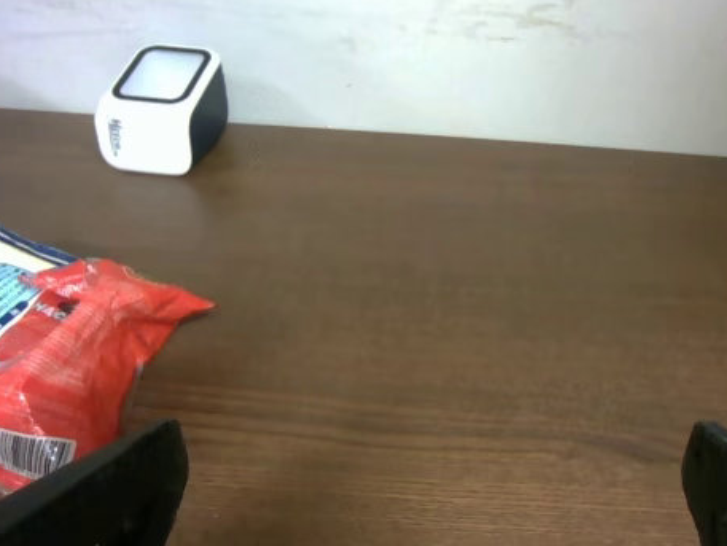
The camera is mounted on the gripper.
Prompt: How far ahead of your fingertips is the red packet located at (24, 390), counting only the way the gripper faces?
Response: approximately 0.107 meters

Prompt: In which lateral direction, left or right, does the red packet sit relative to the gripper?
Response: left

